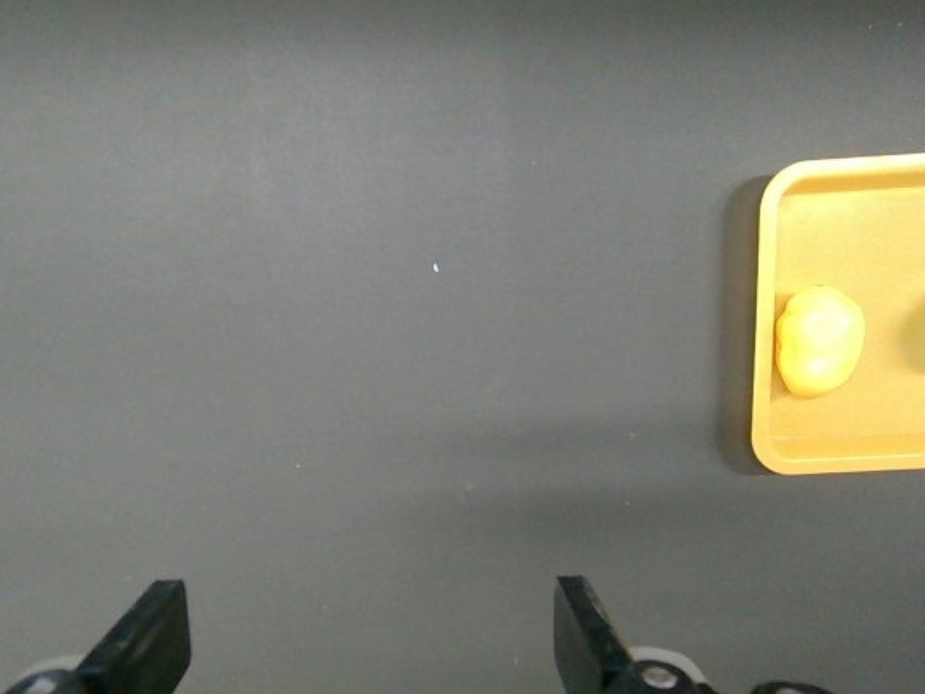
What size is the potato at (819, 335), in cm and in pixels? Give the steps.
Physical span ≈ 8.9 cm
Endpoints: (819, 287), (819, 395)
Span in pixels = 395 - 287 = 108 px
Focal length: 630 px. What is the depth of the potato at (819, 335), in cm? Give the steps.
Depth = focal length * physical span / span in pixels = 630 * 8.9 / 108 = 51.9 cm
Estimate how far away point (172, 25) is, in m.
0.52
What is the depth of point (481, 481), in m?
0.58
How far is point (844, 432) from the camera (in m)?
0.56
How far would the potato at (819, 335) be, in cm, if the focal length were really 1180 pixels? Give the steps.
Depth = focal length * physical span / span in pixels = 1180 * 8.9 / 108 = 97.2 cm
